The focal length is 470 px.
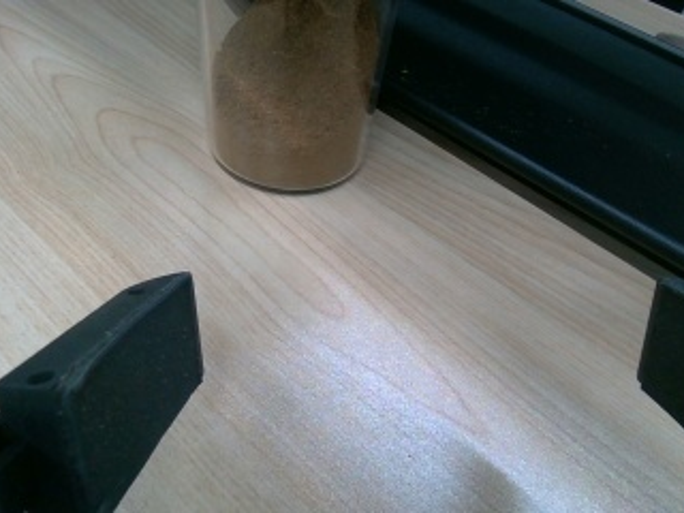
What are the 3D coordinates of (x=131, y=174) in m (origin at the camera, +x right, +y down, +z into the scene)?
(-0.056, -0.022, 0.128)

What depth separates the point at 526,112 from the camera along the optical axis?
159mm

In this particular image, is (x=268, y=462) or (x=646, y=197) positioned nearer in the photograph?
(x=268, y=462)

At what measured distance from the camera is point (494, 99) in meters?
0.162

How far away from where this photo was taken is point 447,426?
9.4 centimetres

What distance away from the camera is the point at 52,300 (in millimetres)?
101

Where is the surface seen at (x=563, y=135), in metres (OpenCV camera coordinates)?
(0.076, -0.041, 0.153)

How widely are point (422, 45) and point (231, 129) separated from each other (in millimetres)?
99

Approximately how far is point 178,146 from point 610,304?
0.424ft

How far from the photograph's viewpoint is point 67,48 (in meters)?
0.163

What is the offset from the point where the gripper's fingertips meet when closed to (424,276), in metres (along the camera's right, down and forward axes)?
(0.004, -0.003, 0.007)

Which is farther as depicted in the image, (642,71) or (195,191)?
(642,71)

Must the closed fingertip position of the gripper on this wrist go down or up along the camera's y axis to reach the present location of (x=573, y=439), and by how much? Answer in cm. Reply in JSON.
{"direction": "down", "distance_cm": 3.0}

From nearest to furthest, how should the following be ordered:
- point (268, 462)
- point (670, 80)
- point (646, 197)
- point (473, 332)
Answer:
point (268, 462) → point (473, 332) → point (646, 197) → point (670, 80)

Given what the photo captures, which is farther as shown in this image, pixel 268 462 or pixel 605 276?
pixel 605 276

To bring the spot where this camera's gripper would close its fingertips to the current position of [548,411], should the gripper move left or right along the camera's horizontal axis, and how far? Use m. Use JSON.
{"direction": "right", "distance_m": 0.028}

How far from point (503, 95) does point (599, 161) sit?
4.3cm

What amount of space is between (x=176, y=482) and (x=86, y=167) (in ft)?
0.283

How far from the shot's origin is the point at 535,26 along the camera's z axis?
21.2 centimetres

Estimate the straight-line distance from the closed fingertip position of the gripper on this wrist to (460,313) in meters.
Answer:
0.013

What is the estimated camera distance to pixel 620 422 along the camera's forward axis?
99 millimetres

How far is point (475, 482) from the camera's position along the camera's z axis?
0.087 metres

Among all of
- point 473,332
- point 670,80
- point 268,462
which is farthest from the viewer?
point 670,80

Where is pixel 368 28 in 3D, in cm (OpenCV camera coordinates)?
(0.6, -5.2, 10.5)

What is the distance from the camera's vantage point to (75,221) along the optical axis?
4.54 inches

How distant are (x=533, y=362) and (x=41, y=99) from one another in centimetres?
15.6
